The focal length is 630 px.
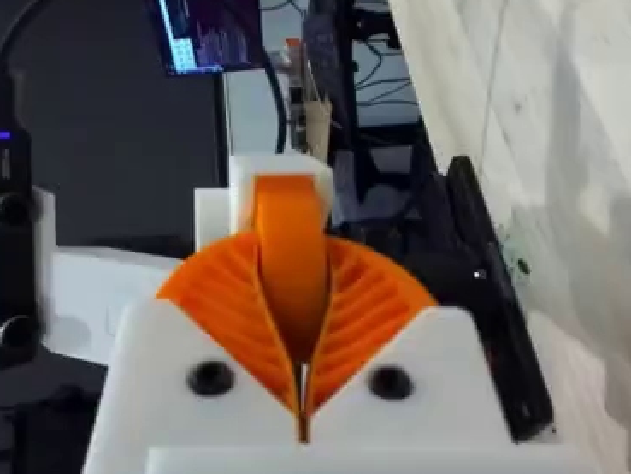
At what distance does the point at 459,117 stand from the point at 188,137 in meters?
2.58

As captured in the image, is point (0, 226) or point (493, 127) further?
point (493, 127)

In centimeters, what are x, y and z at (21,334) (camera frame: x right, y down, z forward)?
(-15.3, 5.1, 32.1)

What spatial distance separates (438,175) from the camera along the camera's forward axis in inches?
20.75

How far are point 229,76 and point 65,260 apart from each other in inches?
108.52

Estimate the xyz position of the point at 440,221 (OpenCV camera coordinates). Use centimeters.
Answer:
(10.3, -1.3, 52.5)

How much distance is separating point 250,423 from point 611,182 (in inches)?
9.33

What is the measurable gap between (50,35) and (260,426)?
3.60 m

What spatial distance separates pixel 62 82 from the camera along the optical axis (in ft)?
10.13

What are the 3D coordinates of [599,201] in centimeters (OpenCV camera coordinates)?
(13.8, -1.8, 31.1)

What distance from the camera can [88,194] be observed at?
2794 millimetres

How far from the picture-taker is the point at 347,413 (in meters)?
0.13

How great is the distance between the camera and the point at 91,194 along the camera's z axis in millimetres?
2794

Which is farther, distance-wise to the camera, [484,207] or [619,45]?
[484,207]

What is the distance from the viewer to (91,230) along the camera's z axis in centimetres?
270.7

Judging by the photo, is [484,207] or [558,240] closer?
[558,240]

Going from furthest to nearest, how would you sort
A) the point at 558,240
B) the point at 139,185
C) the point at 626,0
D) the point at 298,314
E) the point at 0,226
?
the point at 139,185 > the point at 558,240 > the point at 0,226 > the point at 626,0 > the point at 298,314

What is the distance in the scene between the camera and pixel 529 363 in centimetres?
40.0

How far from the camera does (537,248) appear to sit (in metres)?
0.39

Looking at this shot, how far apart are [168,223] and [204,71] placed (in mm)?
696

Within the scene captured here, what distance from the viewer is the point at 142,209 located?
2.76 metres

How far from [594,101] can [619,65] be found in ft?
0.09

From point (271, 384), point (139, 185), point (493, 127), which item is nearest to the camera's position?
point (271, 384)
